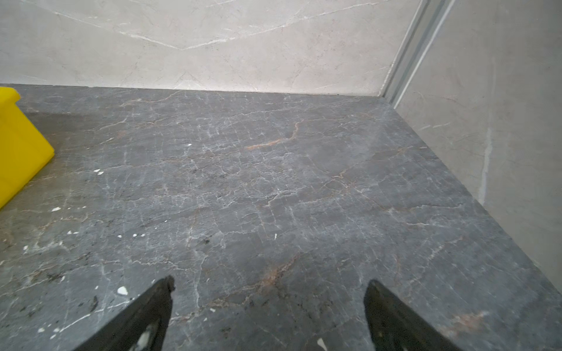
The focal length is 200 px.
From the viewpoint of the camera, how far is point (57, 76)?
37.8 cm

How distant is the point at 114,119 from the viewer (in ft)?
1.018

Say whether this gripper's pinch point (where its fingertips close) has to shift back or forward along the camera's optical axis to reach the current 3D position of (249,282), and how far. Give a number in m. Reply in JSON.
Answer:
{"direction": "forward", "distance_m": 0.075}

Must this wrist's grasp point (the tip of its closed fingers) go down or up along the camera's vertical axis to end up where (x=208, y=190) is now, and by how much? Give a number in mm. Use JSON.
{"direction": "up", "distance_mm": 33}

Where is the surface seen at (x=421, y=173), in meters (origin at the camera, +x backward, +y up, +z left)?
(-0.272, 0.002, -0.210)

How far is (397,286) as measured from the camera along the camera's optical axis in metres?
0.174

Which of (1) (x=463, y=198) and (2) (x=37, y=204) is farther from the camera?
(1) (x=463, y=198)

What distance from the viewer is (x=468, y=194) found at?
0.253m

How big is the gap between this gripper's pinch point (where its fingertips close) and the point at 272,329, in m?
0.081

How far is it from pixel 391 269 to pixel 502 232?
0.150 meters

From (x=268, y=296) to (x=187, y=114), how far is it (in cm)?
29.1

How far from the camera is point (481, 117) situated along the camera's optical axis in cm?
29.4

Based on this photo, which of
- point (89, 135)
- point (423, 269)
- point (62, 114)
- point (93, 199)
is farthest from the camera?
point (62, 114)

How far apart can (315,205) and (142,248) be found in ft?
0.583

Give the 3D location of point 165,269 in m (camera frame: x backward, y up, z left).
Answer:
(-0.172, -0.077, 0.091)

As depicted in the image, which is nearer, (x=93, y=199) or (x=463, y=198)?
(x=93, y=199)

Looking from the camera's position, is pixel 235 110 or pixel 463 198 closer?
pixel 463 198

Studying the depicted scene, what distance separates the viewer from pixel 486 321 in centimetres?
16.1

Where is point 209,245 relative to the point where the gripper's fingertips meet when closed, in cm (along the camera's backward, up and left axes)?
(-9.4, -1.3, 5.7)

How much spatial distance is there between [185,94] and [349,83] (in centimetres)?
34.9

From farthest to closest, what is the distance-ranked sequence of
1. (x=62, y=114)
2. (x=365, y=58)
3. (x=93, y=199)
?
(x=365, y=58), (x=62, y=114), (x=93, y=199)

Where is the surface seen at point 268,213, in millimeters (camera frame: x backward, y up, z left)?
(-215, -40, 2)

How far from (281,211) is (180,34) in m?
0.358

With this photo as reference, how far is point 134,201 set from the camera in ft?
0.703

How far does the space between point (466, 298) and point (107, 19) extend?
59.4 cm

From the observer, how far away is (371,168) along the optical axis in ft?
0.896

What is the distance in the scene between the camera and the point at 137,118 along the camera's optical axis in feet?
1.042
